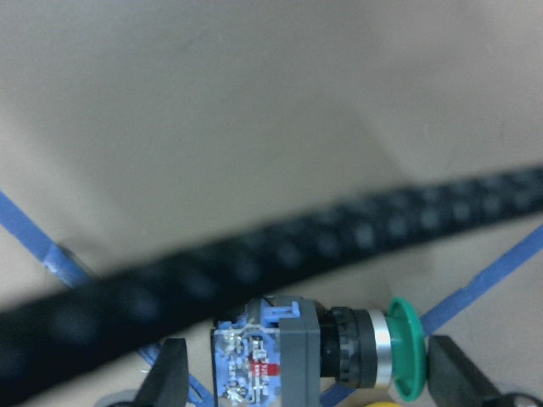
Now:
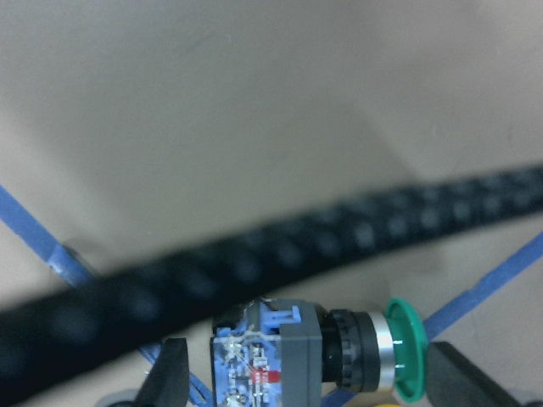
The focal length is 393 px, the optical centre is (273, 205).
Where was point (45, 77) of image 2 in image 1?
[38, 78]
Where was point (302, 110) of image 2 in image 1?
[296, 110]
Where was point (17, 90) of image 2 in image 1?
[10, 91]
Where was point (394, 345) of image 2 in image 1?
[392, 342]
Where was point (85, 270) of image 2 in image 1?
[80, 269]
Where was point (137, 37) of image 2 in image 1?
[129, 37]
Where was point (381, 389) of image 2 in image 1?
[378, 385]
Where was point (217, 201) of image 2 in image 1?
[212, 201]
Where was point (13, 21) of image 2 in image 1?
[5, 22]
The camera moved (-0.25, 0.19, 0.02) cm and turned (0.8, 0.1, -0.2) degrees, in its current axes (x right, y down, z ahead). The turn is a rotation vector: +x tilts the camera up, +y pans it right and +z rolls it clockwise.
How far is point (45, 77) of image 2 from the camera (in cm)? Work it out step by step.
In image 1: (38, 78)
Lens distortion: small
With the camera's turn undone = (38, 78) rotated by (-0.8, -0.1, 0.2) degrees = (39, 83)
Disparity in x = 39 - 45 = -6 px, too small to triangulate
Depth ~ 14.1 cm
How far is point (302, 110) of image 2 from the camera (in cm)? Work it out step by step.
In image 1: (296, 110)
Lens distortion: small
With the camera's turn undone = (296, 110) rotated by (-0.8, -0.1, 0.2) degrees = (296, 116)
Disparity in x = 296 - 302 = -6 px, too small to triangulate
Depth ~ 15.2 cm
